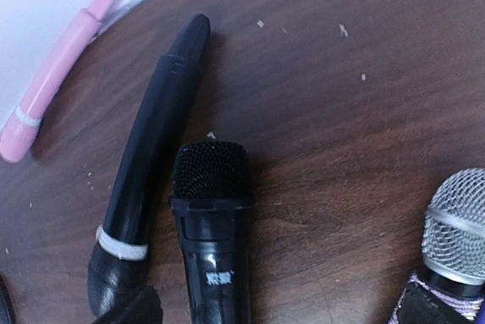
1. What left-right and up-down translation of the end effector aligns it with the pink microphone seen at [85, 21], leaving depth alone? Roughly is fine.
For a straight-on approach to the pink microphone seen at [85, 21], shift the end effector 8 inches to the left and 5 inches up.
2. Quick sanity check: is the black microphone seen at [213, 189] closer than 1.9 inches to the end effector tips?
No.
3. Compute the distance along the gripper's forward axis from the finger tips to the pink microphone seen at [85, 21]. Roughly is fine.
The gripper's remaining advance to be level with the pink microphone seen at [85, 21] is 8 inches.
